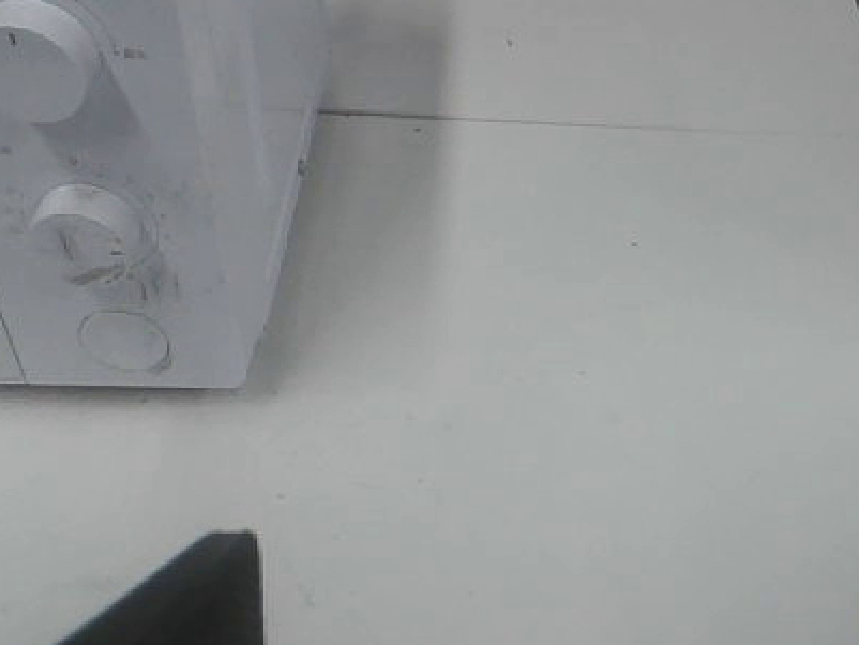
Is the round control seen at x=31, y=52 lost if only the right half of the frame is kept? Yes
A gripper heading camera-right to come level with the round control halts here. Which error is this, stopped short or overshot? Overshot
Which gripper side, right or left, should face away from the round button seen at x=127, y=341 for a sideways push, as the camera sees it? Right
